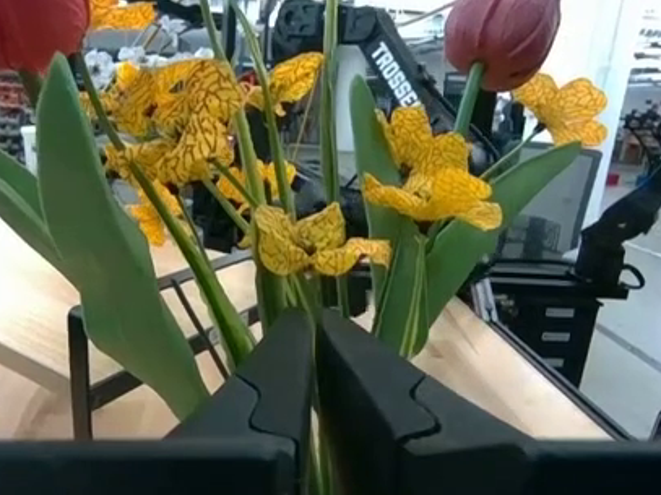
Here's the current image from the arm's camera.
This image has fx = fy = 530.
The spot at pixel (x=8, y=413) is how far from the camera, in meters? 0.409m.
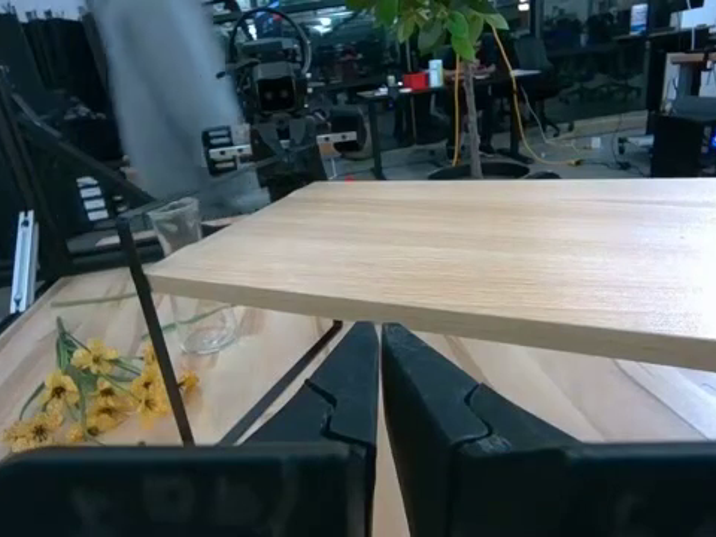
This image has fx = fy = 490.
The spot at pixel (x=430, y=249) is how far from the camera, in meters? 0.251m.
